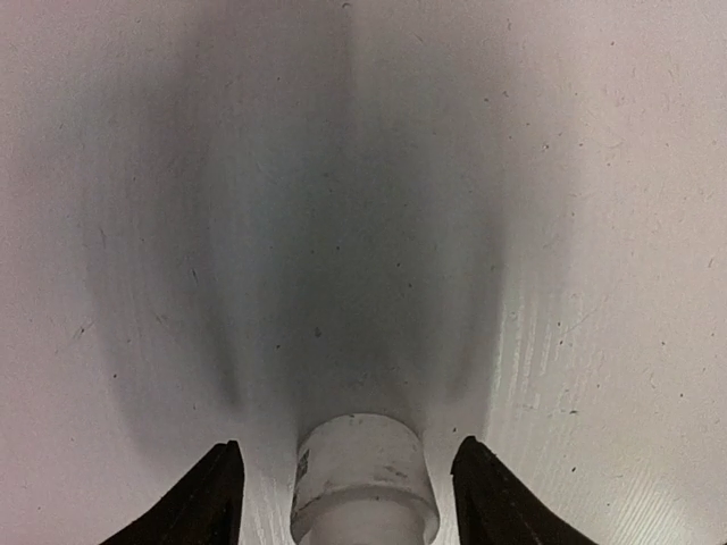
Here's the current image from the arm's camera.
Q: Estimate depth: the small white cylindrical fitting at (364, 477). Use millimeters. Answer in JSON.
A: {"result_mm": 75}
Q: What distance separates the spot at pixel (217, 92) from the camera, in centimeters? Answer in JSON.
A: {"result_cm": 8.6}
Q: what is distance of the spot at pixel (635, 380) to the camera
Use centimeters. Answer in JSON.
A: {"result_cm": 10.7}
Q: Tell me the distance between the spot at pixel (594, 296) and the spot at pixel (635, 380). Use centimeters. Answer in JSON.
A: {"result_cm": 4.2}
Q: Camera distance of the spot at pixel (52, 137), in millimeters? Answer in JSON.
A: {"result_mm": 85}
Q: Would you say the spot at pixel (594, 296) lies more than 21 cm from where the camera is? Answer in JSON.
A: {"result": false}
